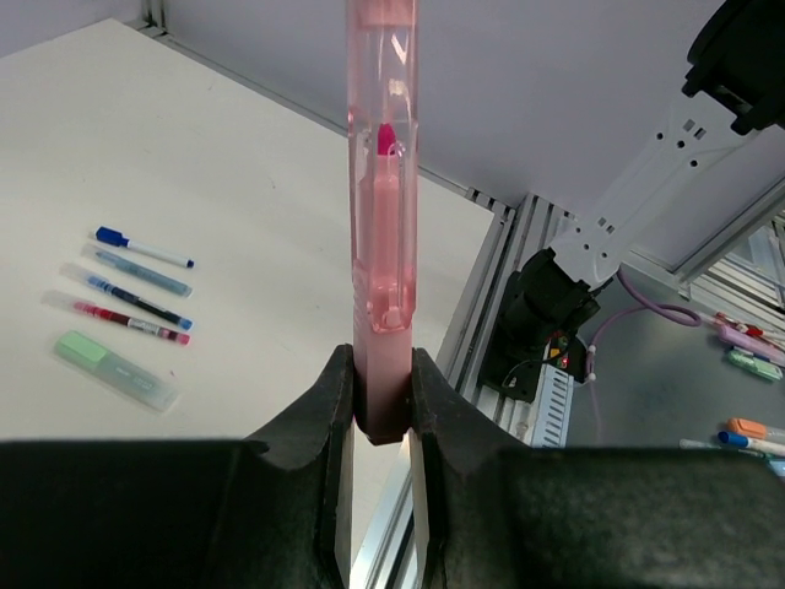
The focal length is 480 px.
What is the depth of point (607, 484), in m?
0.036
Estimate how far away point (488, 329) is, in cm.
61.1
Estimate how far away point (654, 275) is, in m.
0.790
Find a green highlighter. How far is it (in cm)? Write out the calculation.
Position in the image: (82, 352)
Edge pixels: (58, 338), (171, 403)
Size in pixels = √((171 − 58)² + (403 − 338)²) = 130 px
True size ≈ 11.7 cm
Depth = focal length × true size / size in pixels = 480 × 11.7 / 130 = 43.2 cm
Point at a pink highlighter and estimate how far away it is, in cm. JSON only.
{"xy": [383, 25], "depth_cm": 9.2}
